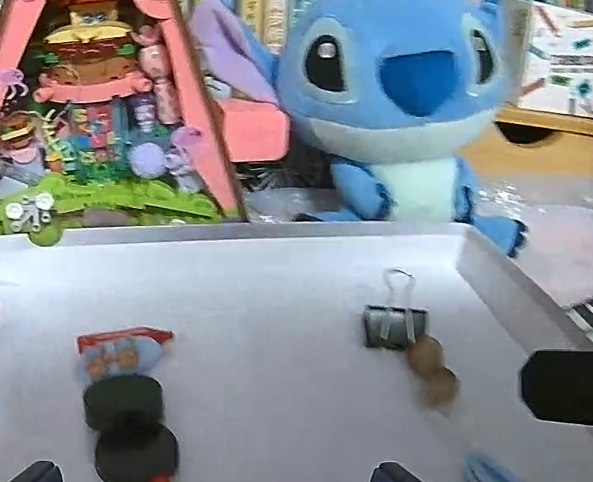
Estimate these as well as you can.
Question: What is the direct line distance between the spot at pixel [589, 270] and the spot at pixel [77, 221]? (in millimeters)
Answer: I'd say 357 mm.

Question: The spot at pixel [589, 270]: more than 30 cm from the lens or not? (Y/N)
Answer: Y

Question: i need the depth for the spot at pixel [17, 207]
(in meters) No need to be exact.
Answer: 0.31 m or so.

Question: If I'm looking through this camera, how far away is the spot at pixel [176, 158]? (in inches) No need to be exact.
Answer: 13 in.

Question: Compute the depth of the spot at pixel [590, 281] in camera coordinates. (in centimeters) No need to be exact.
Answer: Estimated at 42 cm.

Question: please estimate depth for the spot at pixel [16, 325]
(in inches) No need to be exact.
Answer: Maybe 11 in.

